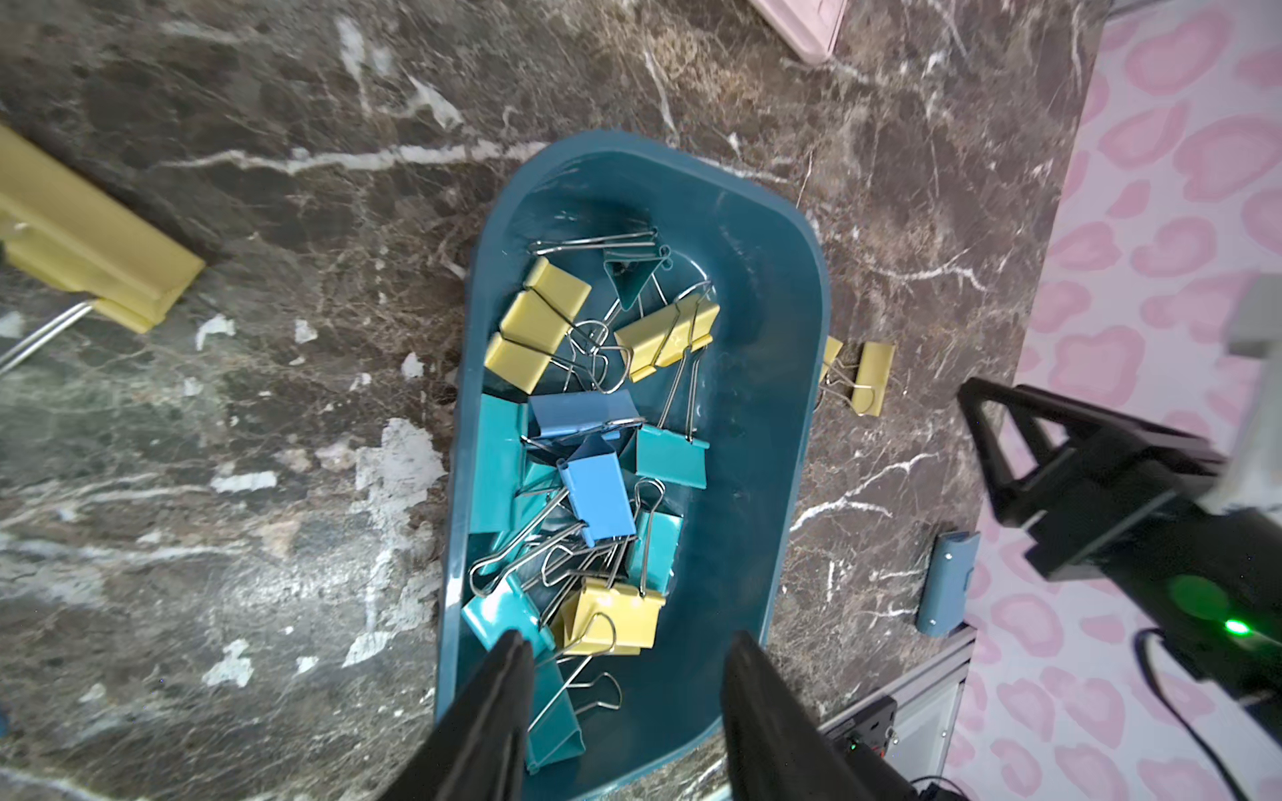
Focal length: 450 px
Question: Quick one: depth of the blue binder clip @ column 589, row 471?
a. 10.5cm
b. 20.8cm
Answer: b.

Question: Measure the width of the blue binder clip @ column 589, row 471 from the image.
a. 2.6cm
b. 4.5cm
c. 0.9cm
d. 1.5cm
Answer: a.

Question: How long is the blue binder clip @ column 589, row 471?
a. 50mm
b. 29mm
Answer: a.

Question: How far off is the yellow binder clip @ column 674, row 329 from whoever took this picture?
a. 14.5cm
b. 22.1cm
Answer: b.

